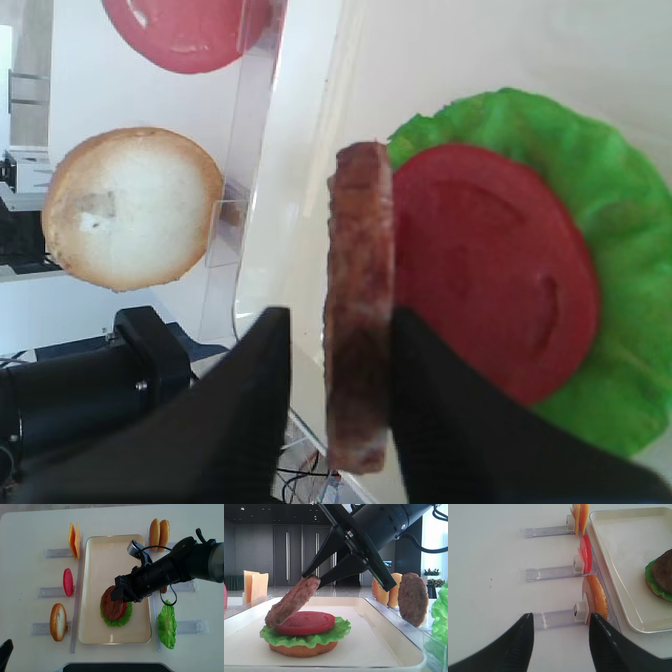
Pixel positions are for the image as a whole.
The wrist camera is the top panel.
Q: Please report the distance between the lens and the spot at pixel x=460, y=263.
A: From where the picture was taken, the spot at pixel x=460, y=263 is about 6.3 inches away.
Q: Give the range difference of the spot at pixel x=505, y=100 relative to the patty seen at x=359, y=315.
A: Subtracting the depth of the patty seen at x=359, y=315 from that of the spot at pixel x=505, y=100 gives 1.8 inches.
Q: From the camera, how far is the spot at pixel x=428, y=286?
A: The spot at pixel x=428, y=286 is at a depth of 6.7 inches.
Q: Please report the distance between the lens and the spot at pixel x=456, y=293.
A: The distance from the camera to the spot at pixel x=456, y=293 is 6.4 inches.
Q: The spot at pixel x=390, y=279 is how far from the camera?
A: The spot at pixel x=390, y=279 sits 4.2 inches from the camera.
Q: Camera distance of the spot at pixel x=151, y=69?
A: Measured from the camera, the spot at pixel x=151, y=69 is 15.6 inches away.
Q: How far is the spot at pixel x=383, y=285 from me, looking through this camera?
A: The spot at pixel x=383, y=285 sits 4.2 inches from the camera.
